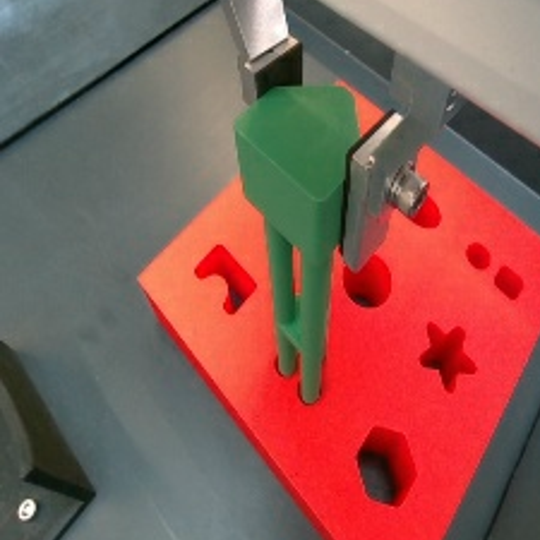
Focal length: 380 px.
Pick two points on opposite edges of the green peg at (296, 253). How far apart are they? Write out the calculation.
Real size ≈ 13.6 cm
Edge pixels: (296, 87), (296, 366)
Apparent size = 366 - 87 = 279 px
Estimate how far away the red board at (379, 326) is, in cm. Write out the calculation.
Real size ≈ 23.3 cm
Edge pixels: (259, 447), (500, 206)
Apparent size = √((500 - 259)² + (447 - 206)²) = 341 px
Depth = focal length × real size / apparent size = 380 × 23.3 / 341 = 26.0 cm
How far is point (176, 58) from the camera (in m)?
0.442
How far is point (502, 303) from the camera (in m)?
0.266
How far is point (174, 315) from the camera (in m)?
0.258
